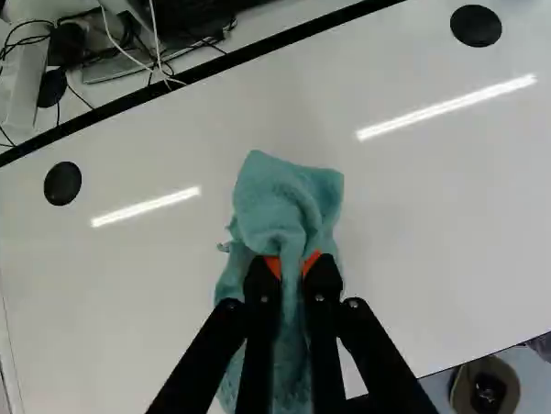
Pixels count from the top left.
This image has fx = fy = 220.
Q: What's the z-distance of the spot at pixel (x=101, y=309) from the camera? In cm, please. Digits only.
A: 40.2
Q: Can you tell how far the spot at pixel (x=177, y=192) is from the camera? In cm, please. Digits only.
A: 40.8
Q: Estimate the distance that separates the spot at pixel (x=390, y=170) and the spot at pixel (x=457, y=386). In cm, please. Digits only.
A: 120.5
